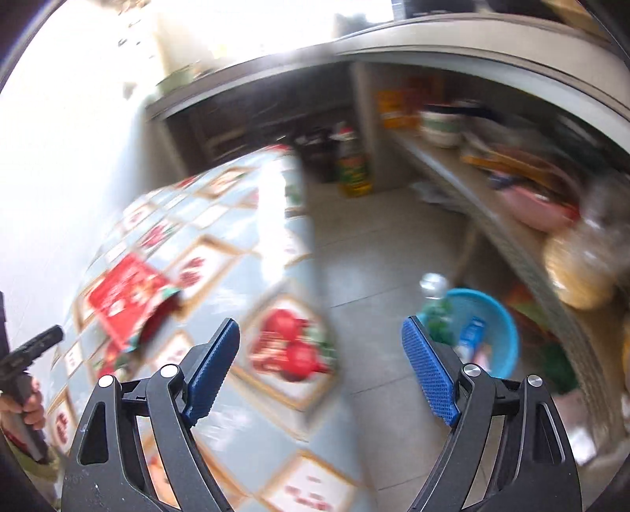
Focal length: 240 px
Is the spot at pixel [122, 296] further back in the scene than the spot at pixel [477, 263]? Answer yes or no. Answer: No
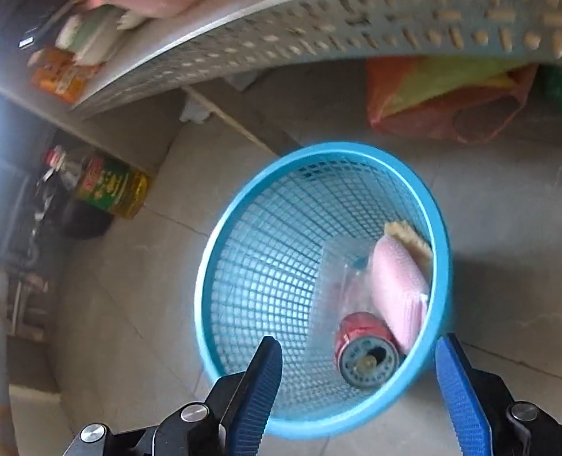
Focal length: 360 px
Is the spot at pixel [145, 260] further back in the scene than the spot at pixel [266, 29]? Answer yes or no. Answer: Yes
